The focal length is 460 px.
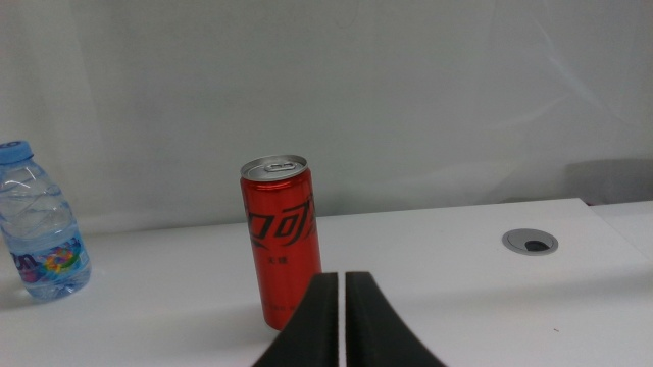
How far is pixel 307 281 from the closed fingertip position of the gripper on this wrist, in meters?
0.265

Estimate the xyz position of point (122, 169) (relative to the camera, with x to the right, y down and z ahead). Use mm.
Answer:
(-250, -21, 590)

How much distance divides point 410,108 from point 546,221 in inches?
8.22

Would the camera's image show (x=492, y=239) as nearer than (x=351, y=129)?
Yes

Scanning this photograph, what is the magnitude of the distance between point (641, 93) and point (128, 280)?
2.201 ft

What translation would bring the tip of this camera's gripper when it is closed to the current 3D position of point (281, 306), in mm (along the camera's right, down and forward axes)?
(-39, 67, 262)

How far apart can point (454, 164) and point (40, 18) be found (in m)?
0.525

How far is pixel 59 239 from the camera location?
0.465 m

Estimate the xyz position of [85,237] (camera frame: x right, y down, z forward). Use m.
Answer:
(-0.311, 0.068, 0.615)

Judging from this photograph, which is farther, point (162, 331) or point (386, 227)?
point (386, 227)

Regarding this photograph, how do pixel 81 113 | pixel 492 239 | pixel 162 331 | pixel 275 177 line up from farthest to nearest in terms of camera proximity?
pixel 81 113 > pixel 492 239 > pixel 162 331 > pixel 275 177

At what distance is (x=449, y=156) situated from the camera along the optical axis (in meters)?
0.611

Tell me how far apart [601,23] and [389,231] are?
0.361 meters

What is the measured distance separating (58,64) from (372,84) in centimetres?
36.8

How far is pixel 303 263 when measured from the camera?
369 millimetres

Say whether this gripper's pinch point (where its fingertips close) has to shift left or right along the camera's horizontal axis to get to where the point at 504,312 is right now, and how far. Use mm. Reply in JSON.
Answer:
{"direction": "right", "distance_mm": 151}

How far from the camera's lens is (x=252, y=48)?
0.542 m

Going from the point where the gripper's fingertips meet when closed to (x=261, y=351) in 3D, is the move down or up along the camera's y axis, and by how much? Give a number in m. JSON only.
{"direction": "down", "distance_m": 0.104}

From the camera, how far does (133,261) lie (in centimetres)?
54.1

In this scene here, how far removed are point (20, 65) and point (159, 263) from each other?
278 millimetres

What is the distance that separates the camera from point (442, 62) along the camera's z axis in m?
0.563

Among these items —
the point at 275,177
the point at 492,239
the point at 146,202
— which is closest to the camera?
the point at 275,177

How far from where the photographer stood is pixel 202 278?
1.610ft

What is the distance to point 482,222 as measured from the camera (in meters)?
0.554

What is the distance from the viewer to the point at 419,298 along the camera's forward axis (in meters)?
0.425

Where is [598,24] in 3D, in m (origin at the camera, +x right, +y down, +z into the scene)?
(0.339, -0.195, 0.561)

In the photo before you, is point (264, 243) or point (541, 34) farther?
point (541, 34)
